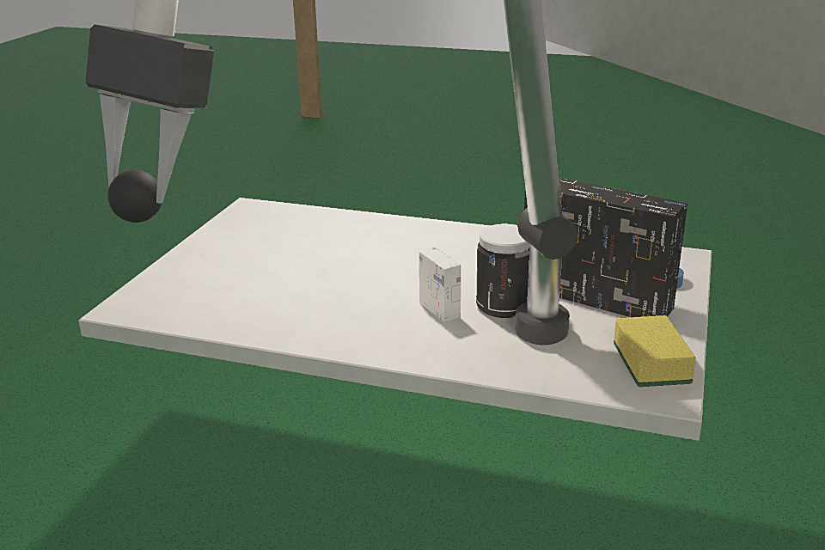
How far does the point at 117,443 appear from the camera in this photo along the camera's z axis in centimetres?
210.7

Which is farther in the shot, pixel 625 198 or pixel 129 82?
pixel 625 198

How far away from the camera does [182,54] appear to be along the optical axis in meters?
0.883

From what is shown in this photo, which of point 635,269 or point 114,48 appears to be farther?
point 635,269

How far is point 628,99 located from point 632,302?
3595mm

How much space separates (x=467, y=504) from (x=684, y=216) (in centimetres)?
90.6

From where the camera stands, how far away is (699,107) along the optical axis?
14.735ft

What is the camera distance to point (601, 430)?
6.962 ft

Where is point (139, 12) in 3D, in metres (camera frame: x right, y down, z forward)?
(-0.274, -0.264, 0.900)

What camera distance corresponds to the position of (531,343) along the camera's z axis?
1.231 meters

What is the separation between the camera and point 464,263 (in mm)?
1459

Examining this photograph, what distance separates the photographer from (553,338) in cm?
121.9

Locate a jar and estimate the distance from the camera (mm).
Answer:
(502,271), 1256 mm

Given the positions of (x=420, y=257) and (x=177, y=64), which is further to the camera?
(x=420, y=257)

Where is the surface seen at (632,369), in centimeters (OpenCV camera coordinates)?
(28.2, 12.0, 114.6)

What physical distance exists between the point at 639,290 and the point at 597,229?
0.344ft

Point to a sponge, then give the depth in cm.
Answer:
(654,351), 113.1 cm

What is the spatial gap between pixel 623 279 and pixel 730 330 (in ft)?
4.581

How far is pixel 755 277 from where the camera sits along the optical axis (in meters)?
2.819
